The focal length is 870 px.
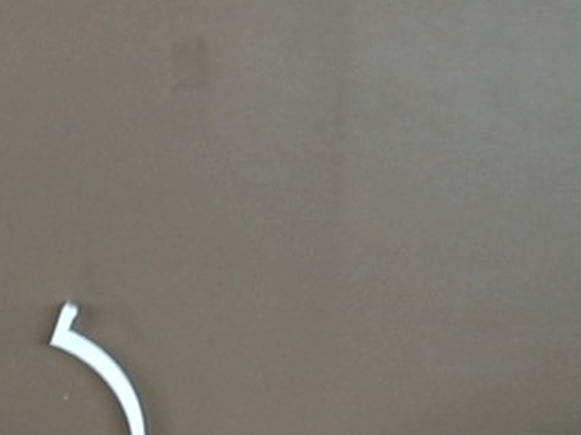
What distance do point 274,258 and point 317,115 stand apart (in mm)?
93

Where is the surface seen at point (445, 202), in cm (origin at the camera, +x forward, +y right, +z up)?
(58.0, 9.5, 0.8)

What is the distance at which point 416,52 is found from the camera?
57.1cm

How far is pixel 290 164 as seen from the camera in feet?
1.83

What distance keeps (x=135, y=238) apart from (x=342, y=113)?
0.15 meters

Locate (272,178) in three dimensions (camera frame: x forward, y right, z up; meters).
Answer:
(0.556, -0.013, 0.024)

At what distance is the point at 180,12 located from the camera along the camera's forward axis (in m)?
0.54

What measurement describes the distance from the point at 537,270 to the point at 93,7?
32.7cm

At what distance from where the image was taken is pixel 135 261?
1.776ft

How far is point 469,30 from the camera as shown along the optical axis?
0.58 meters

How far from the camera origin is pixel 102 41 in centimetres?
53.0

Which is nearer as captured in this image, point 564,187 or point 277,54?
point 277,54

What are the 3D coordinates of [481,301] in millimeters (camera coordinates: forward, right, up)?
(589, 120, -55)

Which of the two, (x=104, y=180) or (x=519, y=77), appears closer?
(x=104, y=180)

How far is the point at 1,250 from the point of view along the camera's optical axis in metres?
0.52

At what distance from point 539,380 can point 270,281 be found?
191mm

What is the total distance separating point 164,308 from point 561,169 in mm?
266

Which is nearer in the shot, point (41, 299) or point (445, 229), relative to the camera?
point (41, 299)

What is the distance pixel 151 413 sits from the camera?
548mm

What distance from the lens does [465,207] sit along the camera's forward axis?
1.912 feet

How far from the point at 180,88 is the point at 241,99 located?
3.8cm
